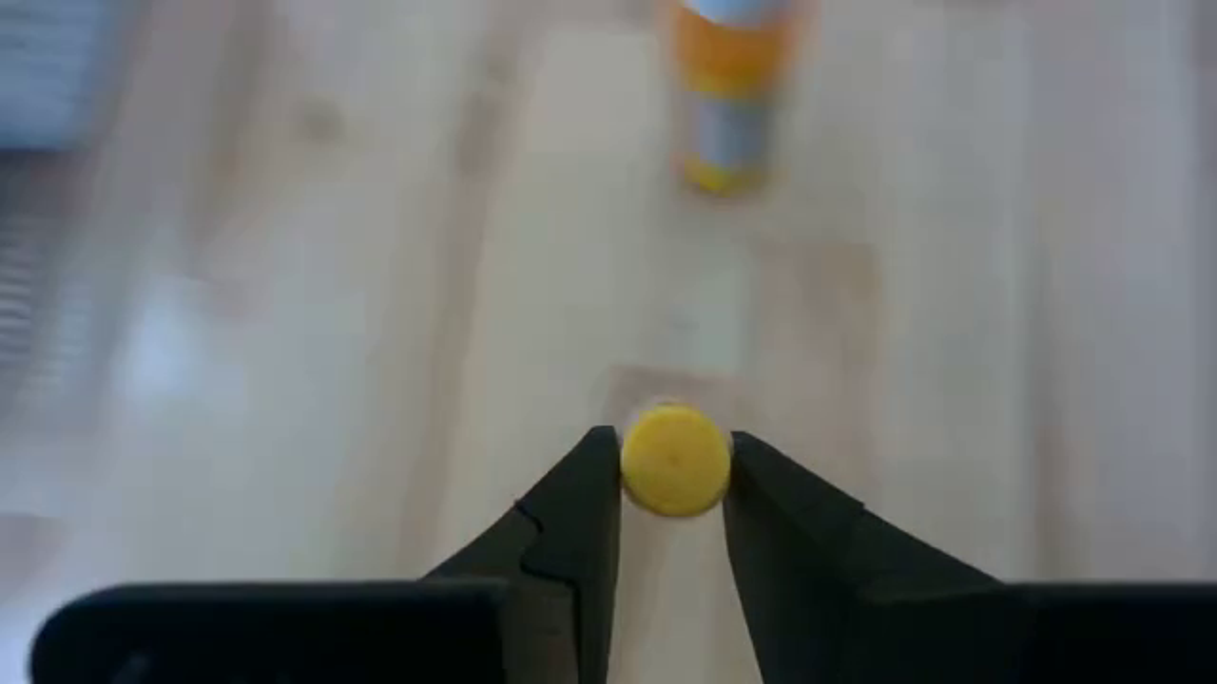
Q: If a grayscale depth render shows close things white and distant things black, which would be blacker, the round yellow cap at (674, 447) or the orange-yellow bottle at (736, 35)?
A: the orange-yellow bottle
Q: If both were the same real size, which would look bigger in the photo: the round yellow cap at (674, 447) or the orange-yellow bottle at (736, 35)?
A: the round yellow cap
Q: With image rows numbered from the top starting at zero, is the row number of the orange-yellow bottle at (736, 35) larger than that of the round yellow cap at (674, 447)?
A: no
